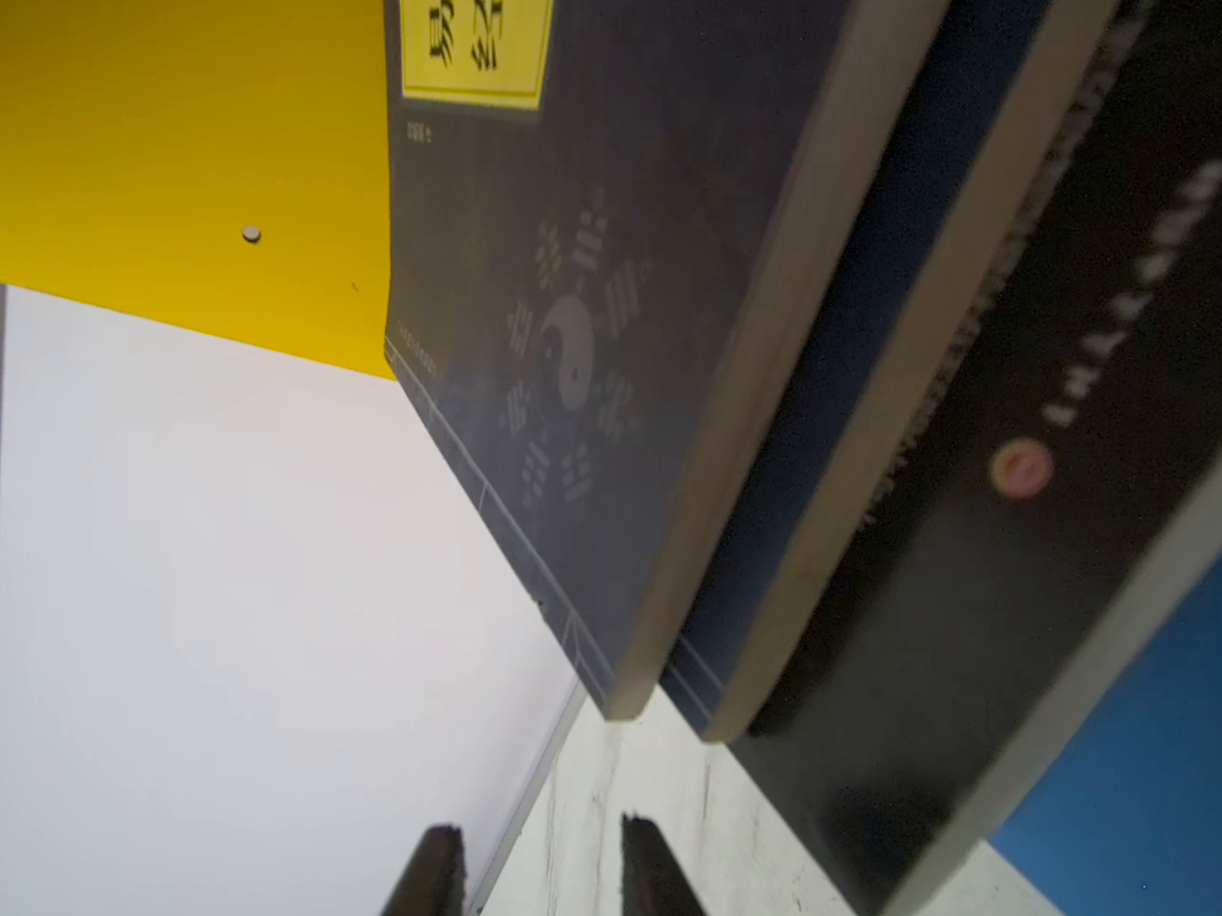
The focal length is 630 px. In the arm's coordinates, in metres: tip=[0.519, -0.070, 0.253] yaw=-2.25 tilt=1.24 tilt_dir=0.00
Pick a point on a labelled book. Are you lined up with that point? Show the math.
Labelled book: pixel (986, 108)
Going straight down, the gripper lands at: (709, 838)
Offset right in the picture ~ 0.074 m
Offset up in the picture ~ 0.076 m
Picture right, in the arm's axes = (cos(yaw), sin(yaw)) = (cos(-2.25), sin(-2.25)) = (-0.628, -0.778)
Picture up, in the arm's axes = (-sin(yaw), cos(yaw)) = (0.778, -0.628)
Move = offset right * picture right + offset up * picture up = 0.074 * (-0.628, -0.778) + 0.076 * (0.778, -0.628) = (0.013, -0.105) m
Target = tip + move = (0.519, -0.070) + (0.013, -0.105) = (0.532, -0.175) m
Distance to move = sqrt(0.013**2 + (-0.105)**2) = 0.106 m
Lined up (within 0.02 m)? 0.106 >= 0.02, so no
